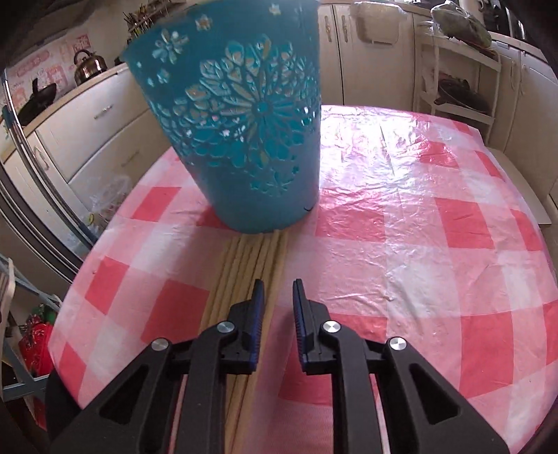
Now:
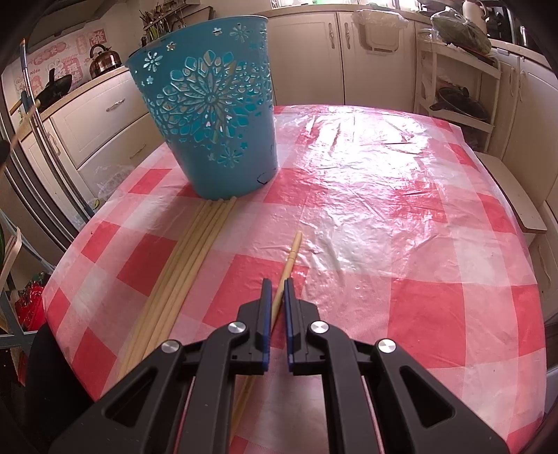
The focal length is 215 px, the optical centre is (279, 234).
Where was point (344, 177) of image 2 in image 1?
[395, 200]
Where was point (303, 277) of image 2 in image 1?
[383, 330]
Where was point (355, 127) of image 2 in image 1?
[387, 135]
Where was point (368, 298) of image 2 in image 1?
[444, 341]
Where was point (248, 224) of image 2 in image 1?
[305, 267]
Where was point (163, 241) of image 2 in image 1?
[194, 292]
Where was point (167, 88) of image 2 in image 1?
[194, 90]
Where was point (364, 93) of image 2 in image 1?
[364, 87]
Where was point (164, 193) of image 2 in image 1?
[178, 221]
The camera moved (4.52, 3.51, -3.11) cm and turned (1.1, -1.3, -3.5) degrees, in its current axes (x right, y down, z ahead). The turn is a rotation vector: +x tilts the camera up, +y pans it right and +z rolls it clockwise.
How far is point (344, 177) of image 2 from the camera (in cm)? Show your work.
In image 1: (395, 200)
Lens distortion: too large to triangulate
Depth by eye ~ 19.8 cm
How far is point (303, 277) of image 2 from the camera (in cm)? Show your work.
In image 1: (383, 330)
Lens distortion: too large to triangulate
Depth by eye ~ 13.6 cm
